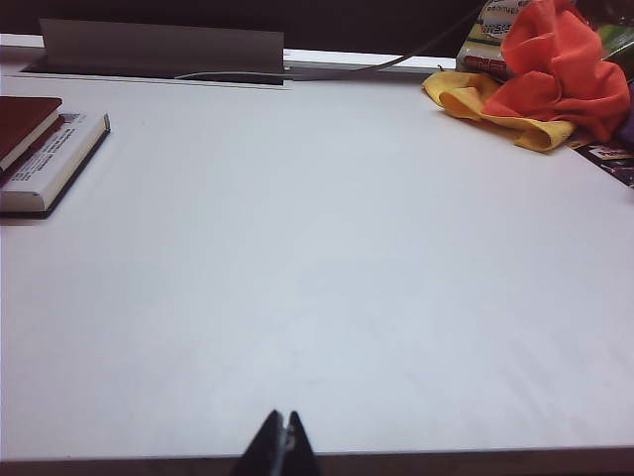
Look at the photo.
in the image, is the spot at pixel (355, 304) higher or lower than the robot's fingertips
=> Higher.
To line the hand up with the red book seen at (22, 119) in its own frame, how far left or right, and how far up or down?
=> Left 258 mm, down 36 mm.
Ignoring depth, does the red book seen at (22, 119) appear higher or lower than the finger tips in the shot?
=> Higher.
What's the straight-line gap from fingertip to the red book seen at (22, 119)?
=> ~412 mm.
